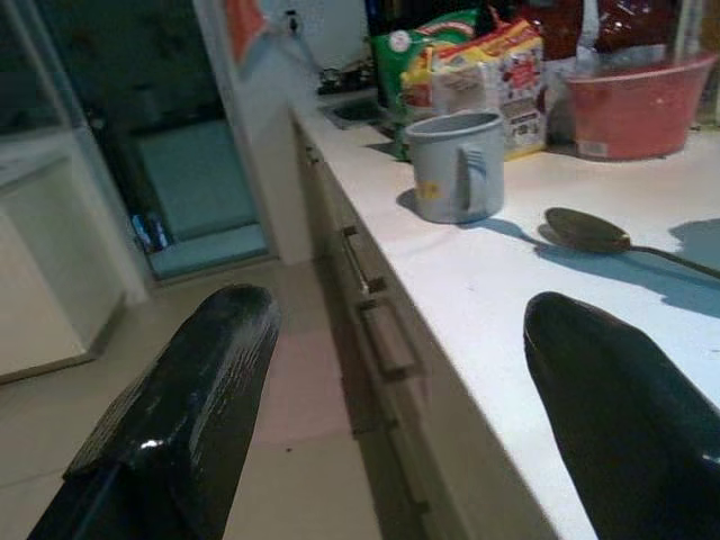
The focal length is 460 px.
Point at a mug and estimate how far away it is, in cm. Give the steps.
Pixel: (453, 167)
Opposite edges: (413, 173), (504, 157)
Size in pixels = sqrt((504 - 413)**2 + (173 - 157)**2) = 92 px
Physical size ~ 7.7 cm
Depth = focal length * physical size / size in pixels = 460 * 7.7 / 92 = 38.5 cm
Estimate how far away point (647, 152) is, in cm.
44.8
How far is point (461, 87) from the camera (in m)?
0.48
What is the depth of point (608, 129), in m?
0.45
